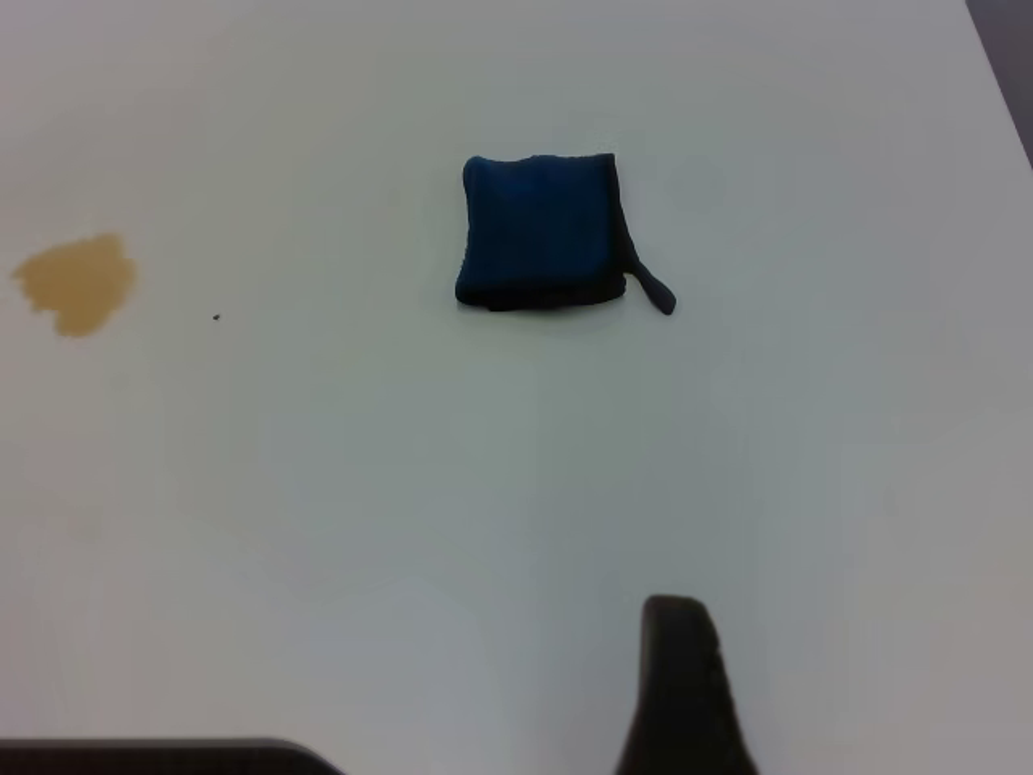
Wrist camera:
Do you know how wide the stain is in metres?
0.062 m
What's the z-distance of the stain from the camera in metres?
0.601 m
